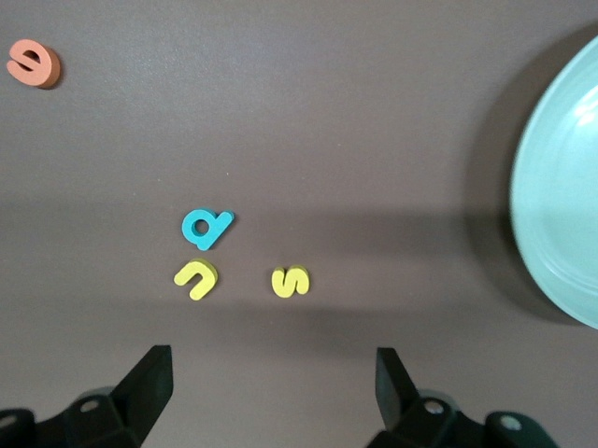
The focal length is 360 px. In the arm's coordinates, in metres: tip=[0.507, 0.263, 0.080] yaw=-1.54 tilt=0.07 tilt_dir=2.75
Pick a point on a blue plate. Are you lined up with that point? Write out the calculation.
Blue plate: at (555, 170)
Going straight down, the gripper lands at: (287, 293)
Offset right in the picture ≈ 0.169 m
Offset up in the picture ≈ 0.080 m
Picture right, in the arm's axes = (cos(yaw), sin(yaw)) = (cos(-1.54), sin(-1.54)) = (0.031, -1.000)
Picture up, in the arm's axes = (-sin(yaw), cos(yaw)) = (1.000, 0.031)
Move = offset right · picture right + offset up · picture up = 0.169 · (0.031, -1.000) + 0.080 · (1.000, 0.031) = (0.085, -0.167) m
Target = tip + move = (0.507, 0.263) + (0.085, -0.167) = (0.592, 0.096) m
Length of the move = √(0.085² + (-0.167)²) = 0.187 m
Lined up (within 0.02 m)? 0.187 ≥ 0.02, so no
